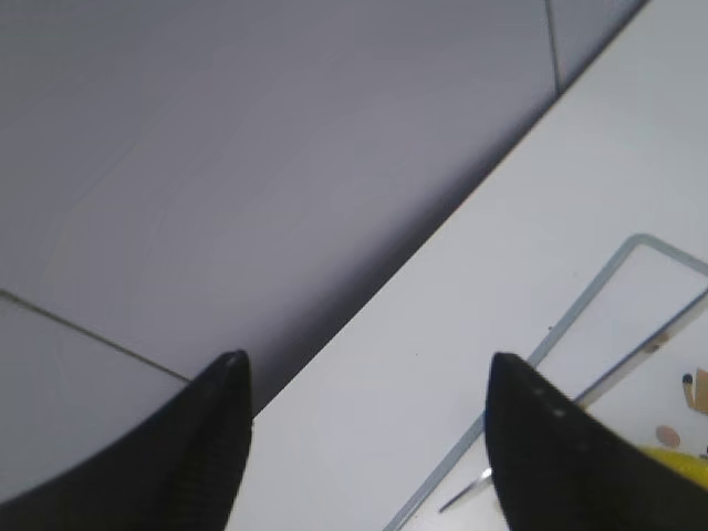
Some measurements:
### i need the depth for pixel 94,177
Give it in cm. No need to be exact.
28 centimeters.

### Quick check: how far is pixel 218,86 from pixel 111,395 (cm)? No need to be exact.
22 centimeters.

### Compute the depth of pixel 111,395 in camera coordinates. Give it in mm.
373 millimeters.

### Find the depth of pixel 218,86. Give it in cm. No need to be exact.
30 centimeters.

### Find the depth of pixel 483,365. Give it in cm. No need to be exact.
38 centimeters.

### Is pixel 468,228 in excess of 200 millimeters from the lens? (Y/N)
Y.

